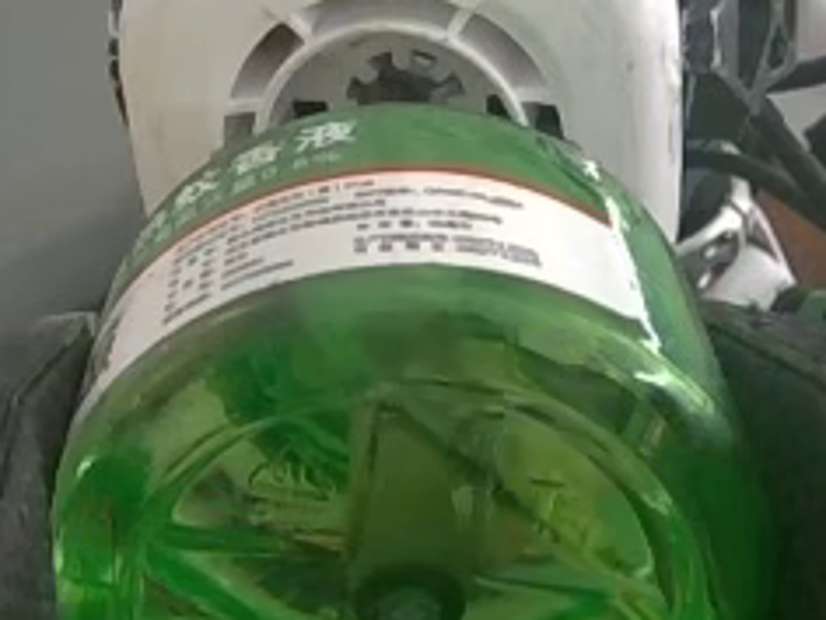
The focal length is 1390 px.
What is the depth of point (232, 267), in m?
0.082
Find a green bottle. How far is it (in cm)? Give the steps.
Location: (414, 548)
Endpoints: (61, 471), (747, 471)
Apparent size = 747 - 61 = 686 px
Real size ≈ 3.9 cm
Depth = focal length * real size / apparent size = 1390 * 3.9 / 686 = 7.9 cm
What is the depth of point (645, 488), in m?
0.077
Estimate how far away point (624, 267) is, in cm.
8.4
